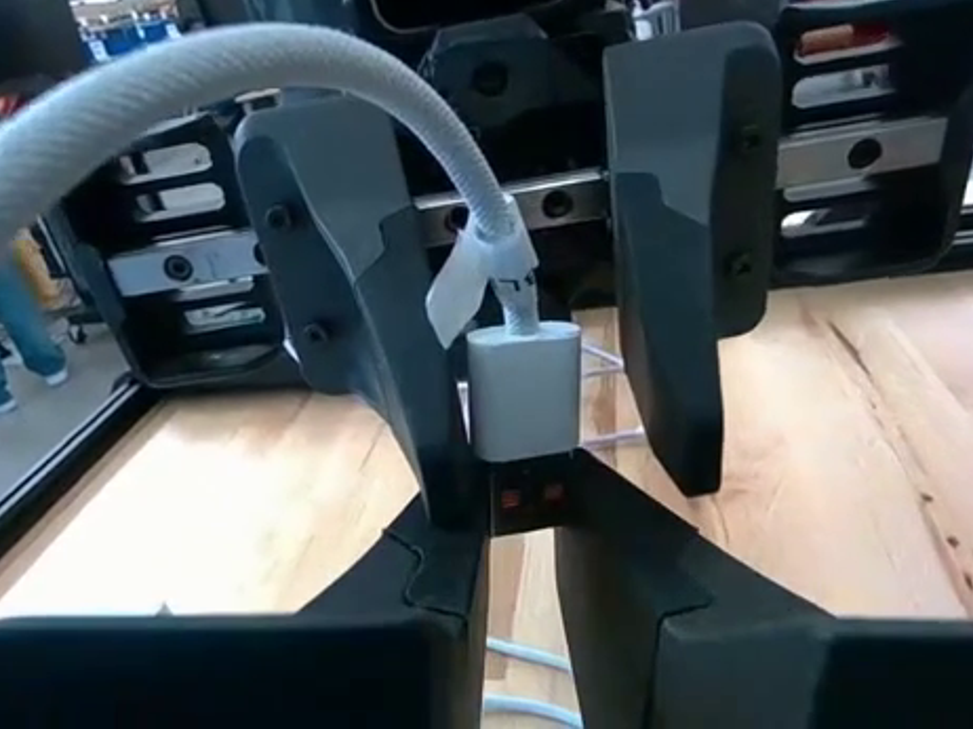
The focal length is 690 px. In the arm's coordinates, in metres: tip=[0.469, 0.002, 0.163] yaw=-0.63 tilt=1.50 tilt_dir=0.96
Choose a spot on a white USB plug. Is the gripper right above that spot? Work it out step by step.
White USB plug: at (527, 392)
Spot straight below the gripper: below the image
Error right in the image ~ 0.003 m
Error up in the image ~ -0.015 m, after correcting for the viewing angle (in raw pixels, the point is above the landing spot)
Image right, in the arm's axes = (cos(yaw), sin(yaw)) = (cos(-0.63), sin(-0.63)) = (0.808, -0.589)
Image up, in the arm's axes = (-sin(yaw), cos(yaw)) = (0.589, 0.808)
Move = error right * image right + error up * image up = 0.003 * (0.808, -0.589) + (-0.015) * (0.589, 0.808) = (-0.006, -0.014) m
Target = tip + move = (0.469, 0.002) + (-0.006, -0.014) = (0.463, -0.012) m
Distance to move = sqrt((-0.006)**2 + (-0.014)**2) = 0.015 m
Lined up (within 0.02 m)? 0.015 < 0.02, so yes
